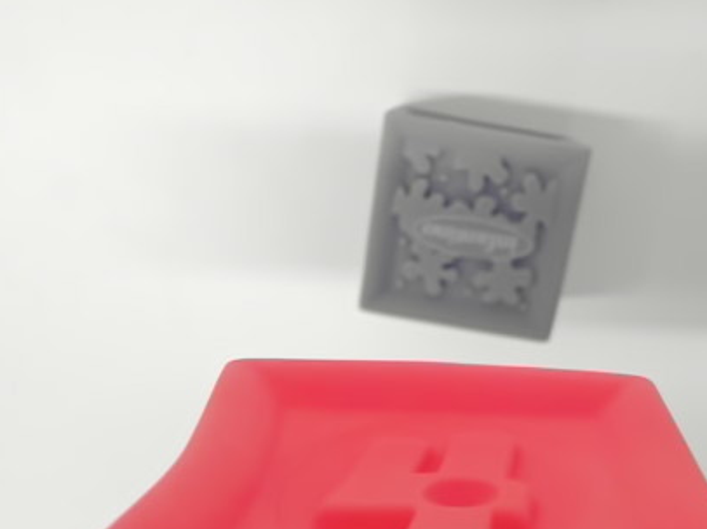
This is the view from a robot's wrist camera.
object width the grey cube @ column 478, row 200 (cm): 5.4
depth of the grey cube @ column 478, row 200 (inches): 9.3
